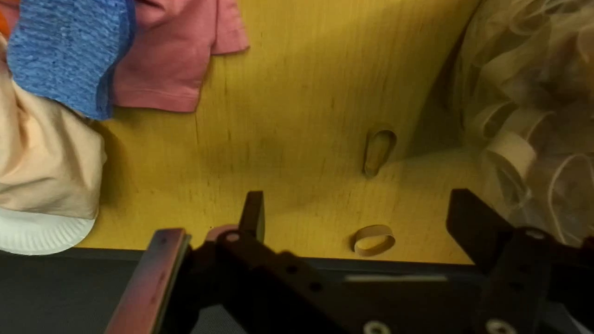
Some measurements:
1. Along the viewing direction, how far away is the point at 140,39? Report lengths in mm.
253mm
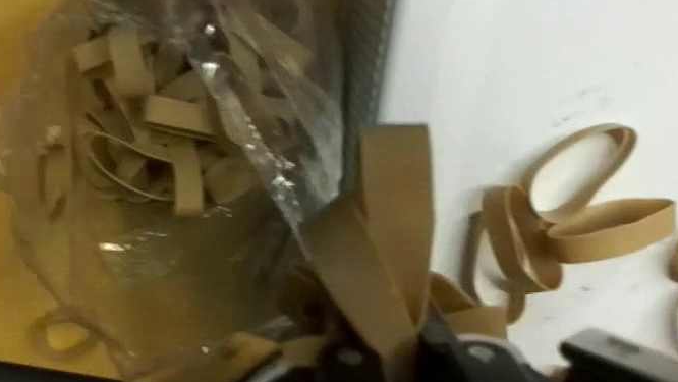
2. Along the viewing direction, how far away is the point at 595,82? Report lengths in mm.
332mm
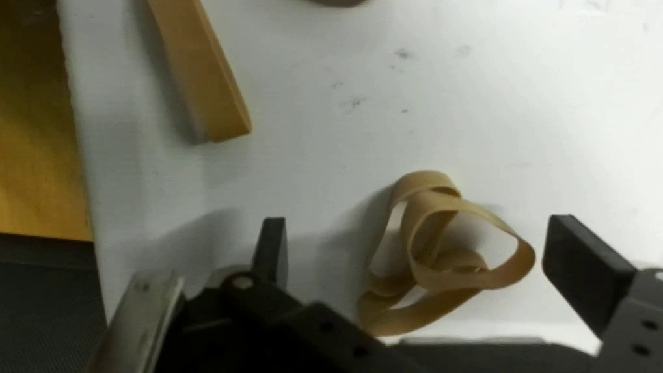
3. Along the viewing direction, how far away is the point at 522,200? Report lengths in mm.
184mm
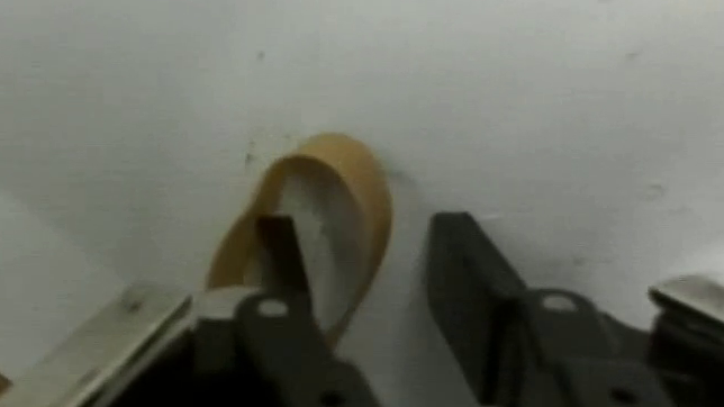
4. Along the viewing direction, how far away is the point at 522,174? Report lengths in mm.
169mm
